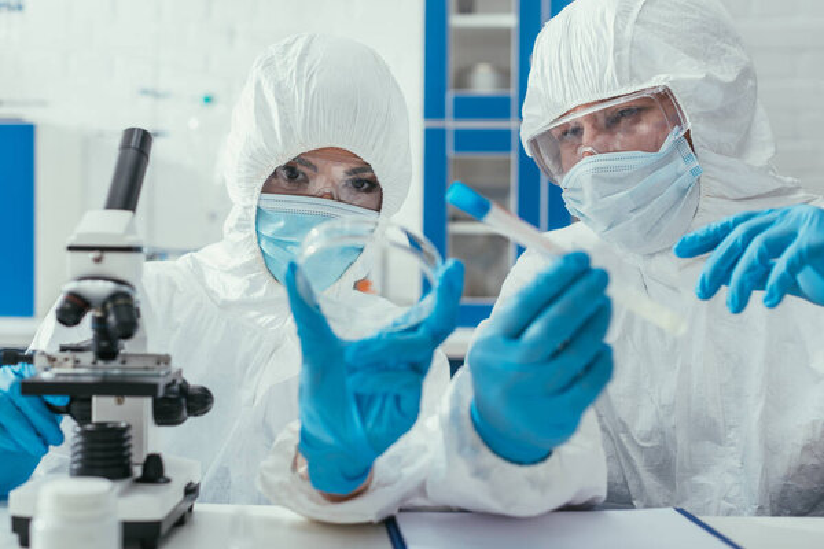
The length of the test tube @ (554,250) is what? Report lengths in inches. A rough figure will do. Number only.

6

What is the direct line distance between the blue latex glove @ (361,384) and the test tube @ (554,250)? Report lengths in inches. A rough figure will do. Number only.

6

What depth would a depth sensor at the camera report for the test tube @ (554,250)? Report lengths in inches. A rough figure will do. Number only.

27

